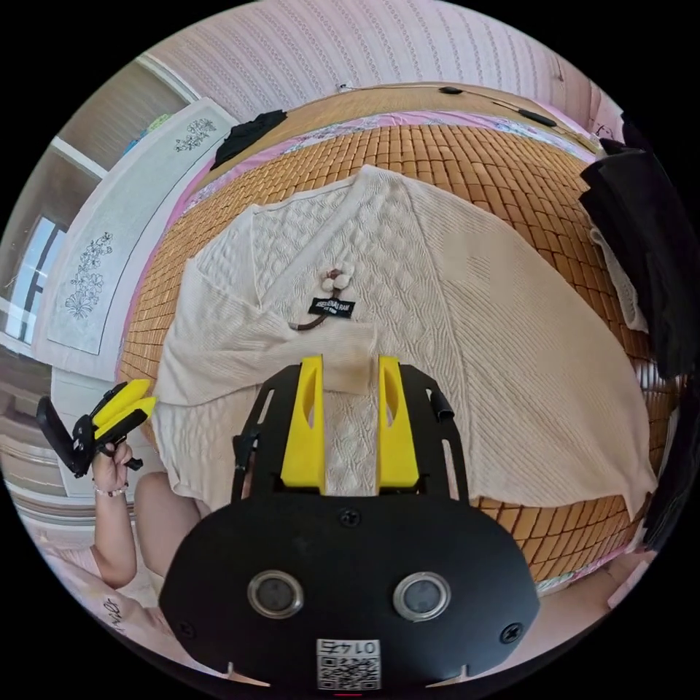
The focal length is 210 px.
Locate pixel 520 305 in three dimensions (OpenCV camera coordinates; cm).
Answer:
(17.9, -5.5, 17.2)

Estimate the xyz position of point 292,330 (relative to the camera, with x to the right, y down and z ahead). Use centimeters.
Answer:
(-7.3, -3.3, 24.5)

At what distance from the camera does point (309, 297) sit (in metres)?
0.251

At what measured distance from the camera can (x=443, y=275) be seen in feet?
0.669

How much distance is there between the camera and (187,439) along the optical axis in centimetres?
27.6

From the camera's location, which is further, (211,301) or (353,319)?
(211,301)

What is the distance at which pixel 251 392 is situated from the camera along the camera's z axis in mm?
244

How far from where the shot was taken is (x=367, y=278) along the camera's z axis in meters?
0.232

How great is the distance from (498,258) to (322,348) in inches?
9.11

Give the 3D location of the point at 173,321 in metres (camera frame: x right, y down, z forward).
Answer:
(-0.410, -0.082, 0.365)

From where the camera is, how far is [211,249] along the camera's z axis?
37.6cm

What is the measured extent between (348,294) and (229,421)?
23.2cm

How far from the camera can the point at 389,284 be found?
8.72 inches

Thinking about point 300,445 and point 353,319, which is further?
point 353,319

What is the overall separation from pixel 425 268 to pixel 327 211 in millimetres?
201

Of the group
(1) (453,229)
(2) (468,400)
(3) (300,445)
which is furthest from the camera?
(1) (453,229)

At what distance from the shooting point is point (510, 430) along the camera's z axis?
0.154 metres

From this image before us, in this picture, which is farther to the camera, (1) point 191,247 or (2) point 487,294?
(1) point 191,247

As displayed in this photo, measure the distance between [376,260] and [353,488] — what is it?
0.256 m

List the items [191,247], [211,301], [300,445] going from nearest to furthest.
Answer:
[300,445] → [211,301] → [191,247]

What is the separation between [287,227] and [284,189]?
0.565ft

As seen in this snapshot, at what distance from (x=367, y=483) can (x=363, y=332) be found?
0.506ft

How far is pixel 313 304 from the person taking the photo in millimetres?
244
